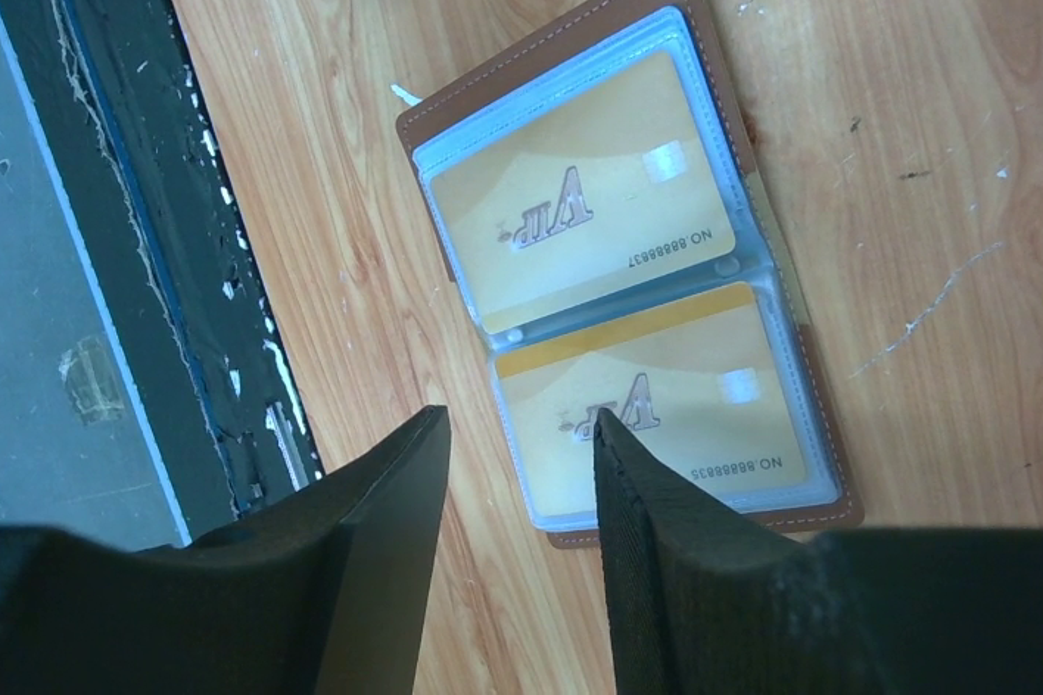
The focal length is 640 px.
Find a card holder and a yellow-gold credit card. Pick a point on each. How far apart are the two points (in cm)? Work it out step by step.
Card holder: at (584, 161), depth ≈ 17.5 cm
Yellow-gold credit card: at (584, 205), depth ≈ 17.9 cm
Gap in the image plane ≈ 1.2 cm
Depth gap = 17.9 − 17.5 = 0.4 cm
Total distance = √(gap in the image plane² + depth gap²) = √(1.2² + 0.4²) = 1.3 cm
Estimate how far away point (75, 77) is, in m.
0.293
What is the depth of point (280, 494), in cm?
30.1
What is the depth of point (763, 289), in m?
0.160
